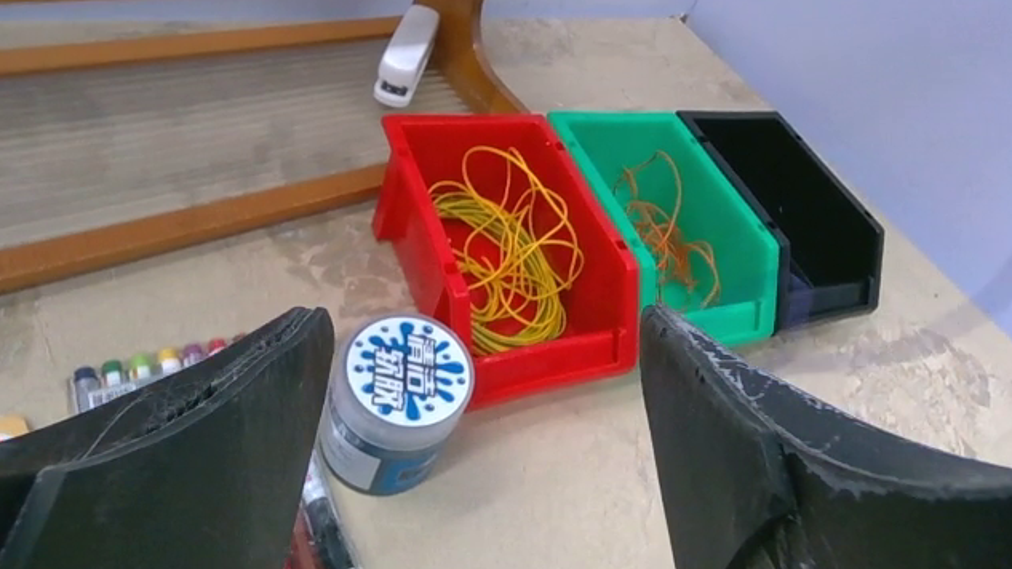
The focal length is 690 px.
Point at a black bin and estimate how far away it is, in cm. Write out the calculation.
Pixel: (825, 230)
Opposite edges: (753, 112), (845, 315)
Size in the image = sqrt((845 - 753)^2 + (315 - 112)^2) = 223 px
Real size ≈ 18.3 cm
Distance = focal length * real size / size in the image = 690 * 18.3 / 223 = 56.6 cm
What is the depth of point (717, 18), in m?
0.872
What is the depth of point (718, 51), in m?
0.880
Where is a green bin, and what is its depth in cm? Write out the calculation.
Pixel: (614, 139)
Opposite edges: (629, 113), (742, 343)
Size in the image = sqrt((742 - 629)^2 + (343 - 113)^2) = 256 px
Real size ≈ 18.4 cm
Distance = focal length * real size / size in the image = 690 * 18.4 / 256 = 49.6 cm
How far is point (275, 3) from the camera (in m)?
0.549
